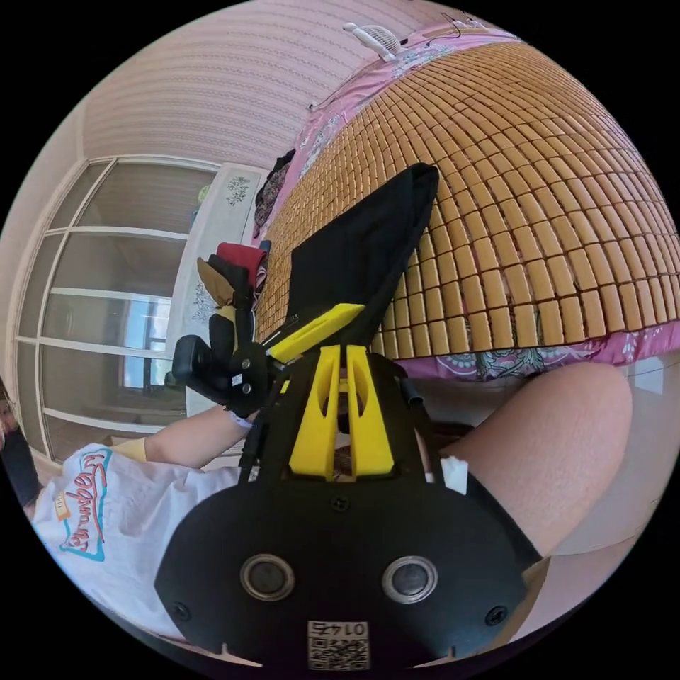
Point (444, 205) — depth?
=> Approximately 19.4cm.
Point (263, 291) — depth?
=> It's roughly 86.2cm from the lens.
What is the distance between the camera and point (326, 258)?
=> Depth: 40.1cm.
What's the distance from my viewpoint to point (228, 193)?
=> It's roughly 123.3cm from the lens.
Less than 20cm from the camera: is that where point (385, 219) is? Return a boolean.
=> False
